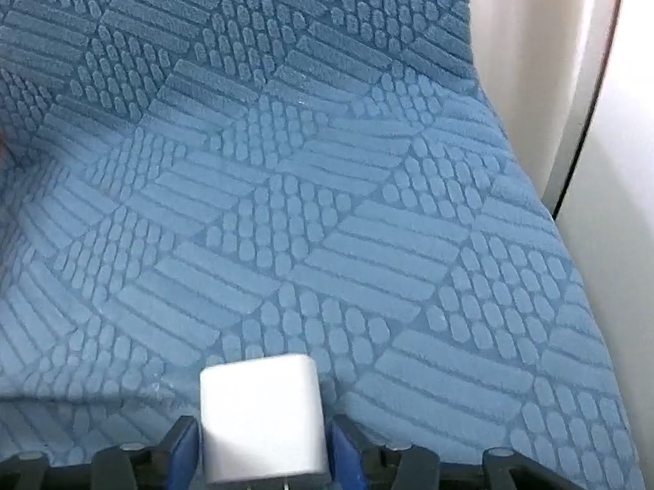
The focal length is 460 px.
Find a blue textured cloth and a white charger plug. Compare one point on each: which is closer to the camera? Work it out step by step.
Blue textured cloth: at (257, 145), depth ≈ 26.5 cm
White charger plug: at (261, 408), depth ≈ 12.3 cm
Depths: 12.3 < 26.5
Closer: white charger plug
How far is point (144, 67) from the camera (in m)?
0.272
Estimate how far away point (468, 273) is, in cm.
19.0
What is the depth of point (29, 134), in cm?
29.4
